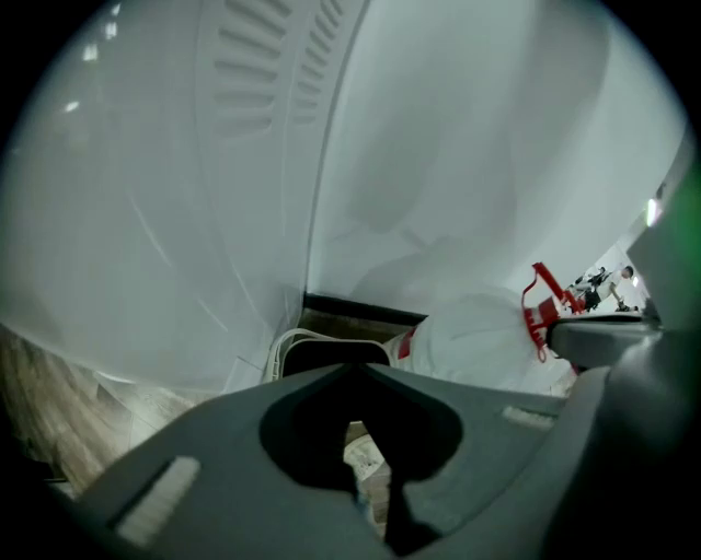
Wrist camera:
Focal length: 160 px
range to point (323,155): 8.2 inches
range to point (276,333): 11.2 inches
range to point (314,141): 5.8 inches
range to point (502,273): 14.7 inches
